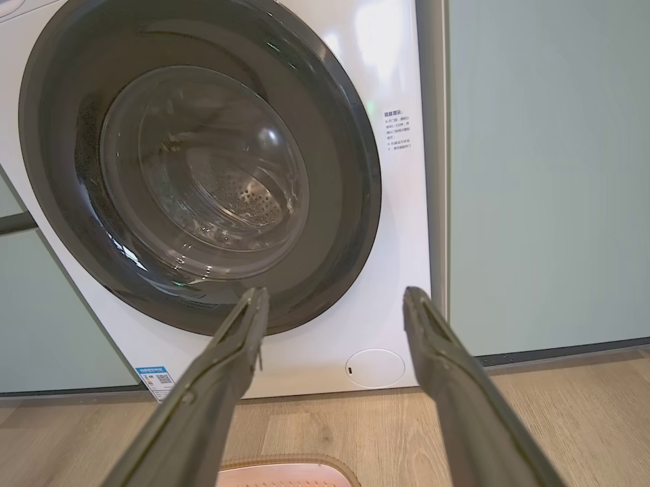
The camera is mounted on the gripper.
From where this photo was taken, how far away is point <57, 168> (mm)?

approx. 464 mm

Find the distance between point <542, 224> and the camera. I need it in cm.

approx. 49.7 cm

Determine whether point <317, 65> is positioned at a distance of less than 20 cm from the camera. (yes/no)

no

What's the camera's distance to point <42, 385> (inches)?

approx. 30.2 in

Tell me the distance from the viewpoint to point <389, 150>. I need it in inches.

approx. 17.4 in

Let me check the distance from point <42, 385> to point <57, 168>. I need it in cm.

approx. 60.3 cm

